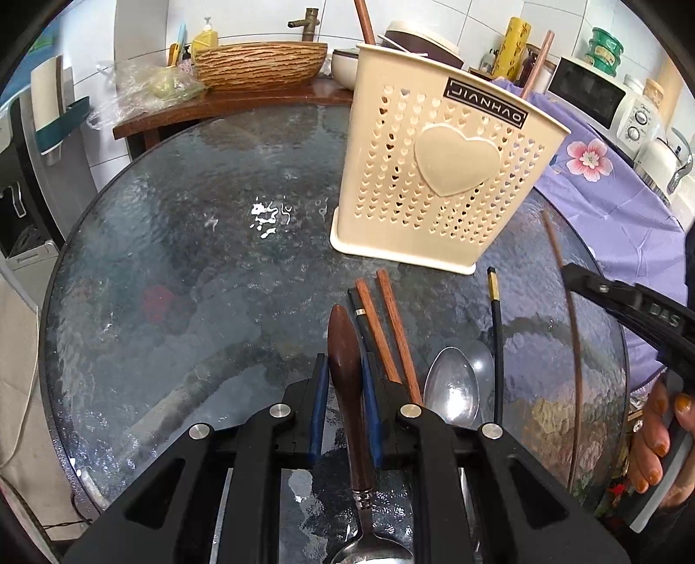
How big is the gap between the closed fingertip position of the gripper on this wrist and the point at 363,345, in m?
0.04

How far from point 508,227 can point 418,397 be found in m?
0.27

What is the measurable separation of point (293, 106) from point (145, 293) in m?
0.49

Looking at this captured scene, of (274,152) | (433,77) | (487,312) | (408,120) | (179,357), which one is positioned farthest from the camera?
(274,152)

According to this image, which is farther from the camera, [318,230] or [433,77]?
[318,230]

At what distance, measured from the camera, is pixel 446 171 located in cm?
14.6

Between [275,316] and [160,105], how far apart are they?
70.5 centimetres

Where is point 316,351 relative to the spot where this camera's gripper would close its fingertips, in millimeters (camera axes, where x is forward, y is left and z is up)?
(34, 19, -3)

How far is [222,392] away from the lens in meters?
0.14

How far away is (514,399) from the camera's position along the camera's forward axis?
0.528 ft

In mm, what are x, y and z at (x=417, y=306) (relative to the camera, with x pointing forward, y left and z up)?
(197, -53, -12)

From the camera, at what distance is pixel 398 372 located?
6.44 inches

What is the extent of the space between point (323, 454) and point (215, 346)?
93 mm

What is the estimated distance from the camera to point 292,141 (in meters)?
0.34

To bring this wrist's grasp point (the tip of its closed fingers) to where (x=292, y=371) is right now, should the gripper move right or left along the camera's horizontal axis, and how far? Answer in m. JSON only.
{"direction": "left", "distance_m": 0.033}

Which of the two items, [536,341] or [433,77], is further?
[536,341]

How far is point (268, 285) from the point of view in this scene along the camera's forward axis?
187 mm

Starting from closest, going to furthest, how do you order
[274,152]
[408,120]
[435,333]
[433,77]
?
[433,77] → [408,120] → [435,333] → [274,152]

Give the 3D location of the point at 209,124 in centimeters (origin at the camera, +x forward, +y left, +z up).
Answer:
(36.9, 25.1, 30.6)

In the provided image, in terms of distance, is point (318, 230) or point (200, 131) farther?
point (200, 131)

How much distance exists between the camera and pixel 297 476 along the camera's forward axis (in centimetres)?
11.7

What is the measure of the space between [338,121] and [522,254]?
1.261 ft

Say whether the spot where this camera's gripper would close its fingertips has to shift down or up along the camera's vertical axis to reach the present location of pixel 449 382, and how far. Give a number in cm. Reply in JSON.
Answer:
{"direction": "down", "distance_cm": 2.4}

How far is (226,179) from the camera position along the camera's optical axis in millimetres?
261

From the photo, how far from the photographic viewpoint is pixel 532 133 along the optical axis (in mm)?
111

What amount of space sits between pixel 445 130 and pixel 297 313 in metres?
0.15

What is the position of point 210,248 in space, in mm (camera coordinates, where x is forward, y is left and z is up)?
(199, 113, 36)
